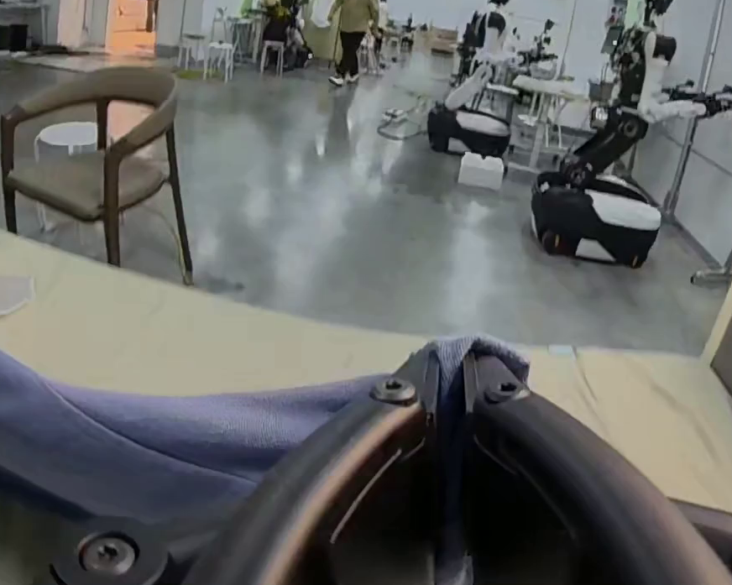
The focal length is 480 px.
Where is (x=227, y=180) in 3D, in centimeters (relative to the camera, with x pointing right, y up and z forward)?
(-85.9, 64.2, 281.6)

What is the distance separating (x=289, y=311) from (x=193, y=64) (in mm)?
5585

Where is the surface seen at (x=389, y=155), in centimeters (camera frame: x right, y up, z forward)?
(16.9, 106.4, 363.1)

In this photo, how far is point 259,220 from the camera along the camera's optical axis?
240.5 centimetres

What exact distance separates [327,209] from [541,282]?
48.19 inches

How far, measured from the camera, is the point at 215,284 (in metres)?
1.842

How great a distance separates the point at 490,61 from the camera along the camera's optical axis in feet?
10.841

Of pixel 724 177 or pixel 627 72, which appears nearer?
pixel 627 72

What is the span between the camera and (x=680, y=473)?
0.613m

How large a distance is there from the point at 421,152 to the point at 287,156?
1159 mm

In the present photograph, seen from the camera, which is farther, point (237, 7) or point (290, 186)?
point (237, 7)

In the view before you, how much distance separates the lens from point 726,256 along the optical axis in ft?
7.053

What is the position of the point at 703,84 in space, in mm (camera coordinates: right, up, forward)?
(2205, 1265, 2356)

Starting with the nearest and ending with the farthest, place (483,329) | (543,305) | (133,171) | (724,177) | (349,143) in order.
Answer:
(133,171) < (483,329) < (543,305) < (724,177) < (349,143)

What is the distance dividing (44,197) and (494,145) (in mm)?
3180

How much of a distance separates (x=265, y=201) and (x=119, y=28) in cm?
602.4

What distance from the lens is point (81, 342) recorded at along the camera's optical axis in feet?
2.530

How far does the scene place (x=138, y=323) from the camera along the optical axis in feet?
2.787

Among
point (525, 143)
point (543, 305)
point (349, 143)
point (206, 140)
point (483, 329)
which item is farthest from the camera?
point (525, 143)

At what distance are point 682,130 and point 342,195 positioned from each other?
240.0 cm

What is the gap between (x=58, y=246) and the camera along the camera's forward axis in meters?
1.825

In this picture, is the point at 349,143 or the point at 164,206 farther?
the point at 349,143

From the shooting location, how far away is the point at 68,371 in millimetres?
708
